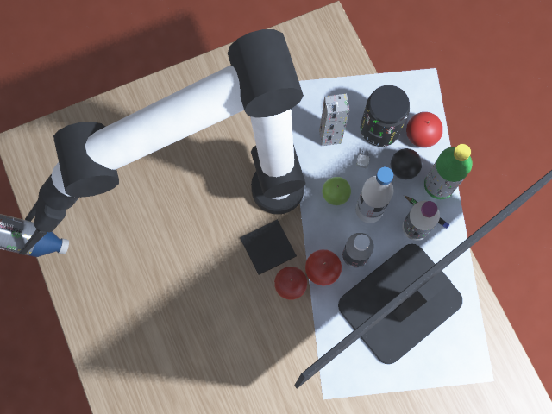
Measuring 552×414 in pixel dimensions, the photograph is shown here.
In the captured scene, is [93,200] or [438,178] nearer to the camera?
[438,178]

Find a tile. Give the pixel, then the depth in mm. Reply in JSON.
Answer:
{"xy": [267, 247], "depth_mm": 1533}

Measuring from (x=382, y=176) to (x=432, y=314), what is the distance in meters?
0.338

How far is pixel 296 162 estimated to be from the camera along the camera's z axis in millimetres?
1411

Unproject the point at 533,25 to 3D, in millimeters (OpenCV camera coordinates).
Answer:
(895, -631, 2528)

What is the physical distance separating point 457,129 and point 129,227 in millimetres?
1296

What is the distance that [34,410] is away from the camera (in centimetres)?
215.9

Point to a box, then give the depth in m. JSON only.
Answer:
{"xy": [334, 119], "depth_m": 1.464}

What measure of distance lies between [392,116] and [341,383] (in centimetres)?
54.9

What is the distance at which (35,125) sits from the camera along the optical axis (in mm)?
1614

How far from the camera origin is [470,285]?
4.974 feet

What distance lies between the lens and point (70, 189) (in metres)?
1.139

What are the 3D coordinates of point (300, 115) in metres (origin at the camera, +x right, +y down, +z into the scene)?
(0.055, -0.205, 1.623)

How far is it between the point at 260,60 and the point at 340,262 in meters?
0.596

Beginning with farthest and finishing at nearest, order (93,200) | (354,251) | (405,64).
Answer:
(405,64)
(93,200)
(354,251)

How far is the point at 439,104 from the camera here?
1631 millimetres

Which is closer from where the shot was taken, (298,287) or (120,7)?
(298,287)

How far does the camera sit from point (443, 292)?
150.1 centimetres

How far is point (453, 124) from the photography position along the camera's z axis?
242.2 centimetres
